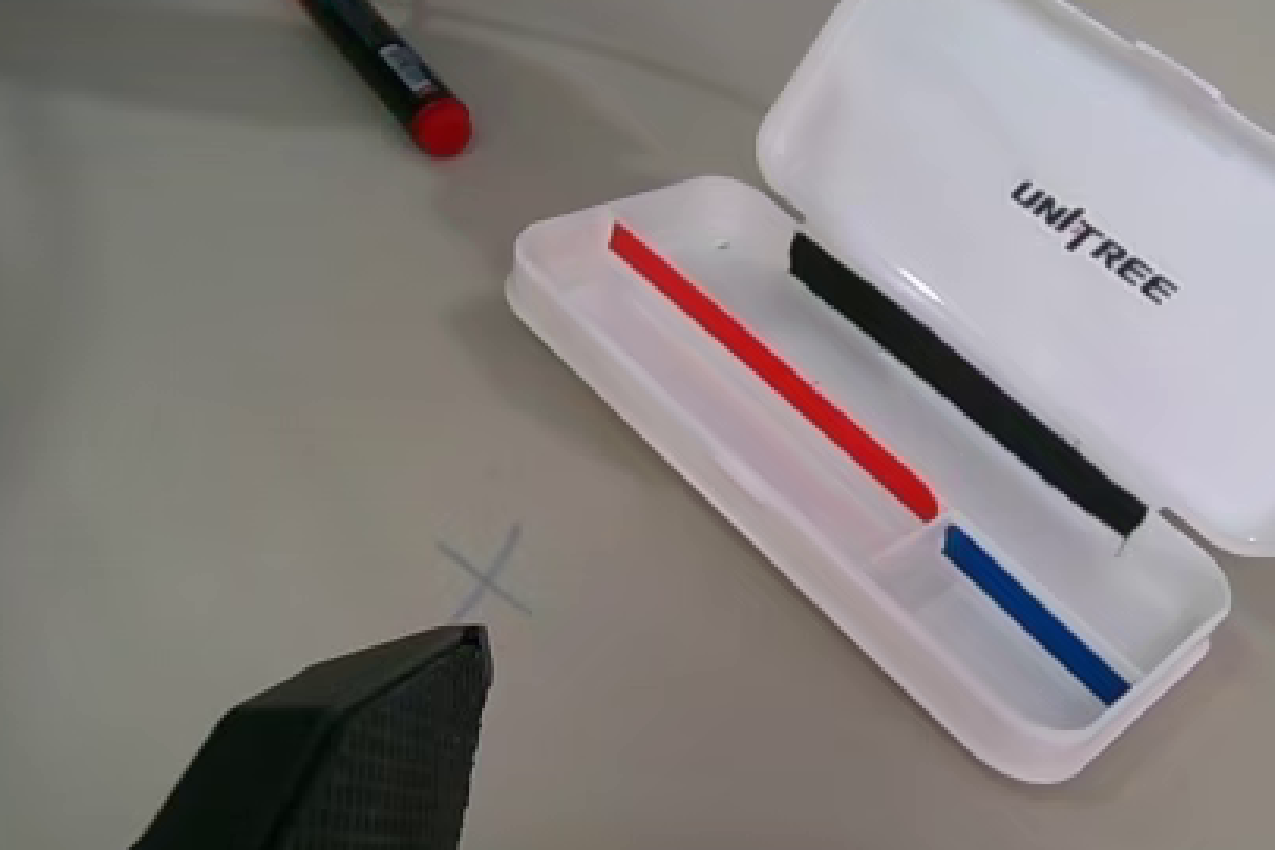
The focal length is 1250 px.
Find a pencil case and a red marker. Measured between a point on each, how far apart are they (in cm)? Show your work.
Pencil case: at (1062, 338), depth ≈ 29.1 cm
Red marker: at (363, 36), depth ≈ 37.5 cm
Difference across the image ≈ 22.2 cm
Depth difference = 37.5 - 29.1 = 8.4 cm
Total distance = sqrt(difference across the image^2 + depth difference^2) = sqrt(22.2^2 + 8.4^2) = 23.7 cm
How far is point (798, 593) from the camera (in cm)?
29.6
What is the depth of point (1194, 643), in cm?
29.3
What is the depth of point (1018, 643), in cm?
28.9
